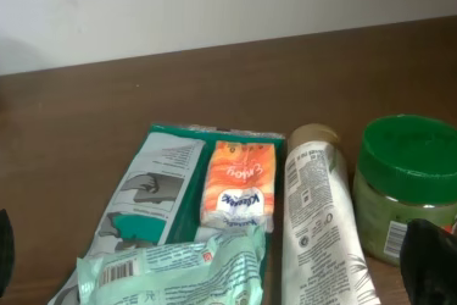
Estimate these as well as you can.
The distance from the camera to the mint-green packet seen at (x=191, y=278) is twenty-three centimetres.
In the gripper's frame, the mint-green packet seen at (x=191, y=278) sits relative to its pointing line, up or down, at thirteen centimetres down.
